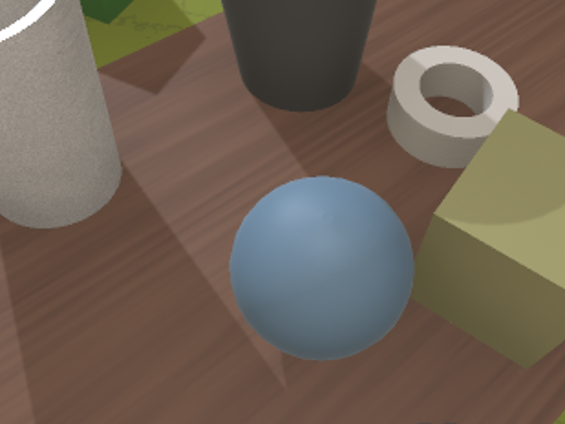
From the lens, point (0, 59) is about 141mm away.
In camera coordinates, the cube near (529, 240) has a depth of 137mm.
Seen from the camera, point (386, 72) lies at a depth of 252mm.
The estimated distance from the ball near (322, 267) to the cube near (529, 240) is 59mm.
Checking point (525, 172) against point (319, 37), the one with less depth is point (525, 172).
Comparing point (377, 353) with point (333, 227), the object at greater depth is point (377, 353).
